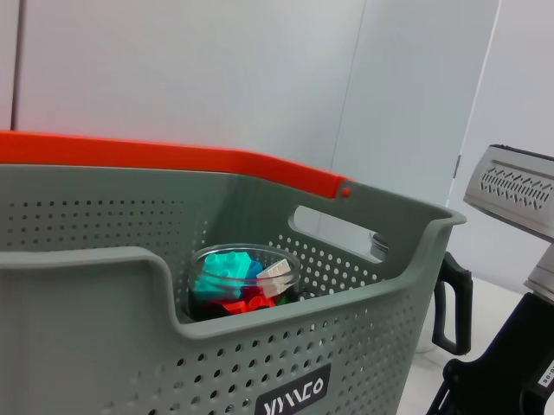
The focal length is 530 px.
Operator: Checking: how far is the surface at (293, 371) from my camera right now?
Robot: 27.3 cm
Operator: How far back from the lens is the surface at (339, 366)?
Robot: 30.6 cm
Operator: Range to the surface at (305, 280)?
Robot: 50.6 cm
